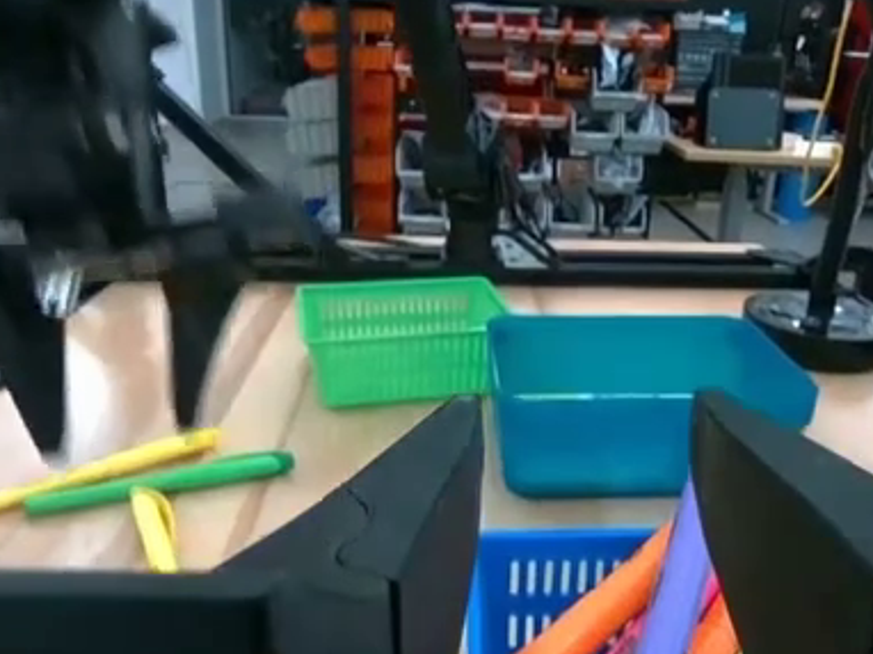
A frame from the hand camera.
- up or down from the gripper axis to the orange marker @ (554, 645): down
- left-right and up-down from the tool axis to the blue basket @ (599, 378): right 0.053 m, down 0.182 m
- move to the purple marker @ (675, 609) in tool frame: right 0.049 m, down 0.144 m, forward 0.114 m
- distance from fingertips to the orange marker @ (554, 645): 0.182 m
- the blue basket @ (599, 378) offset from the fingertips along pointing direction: 0.367 m
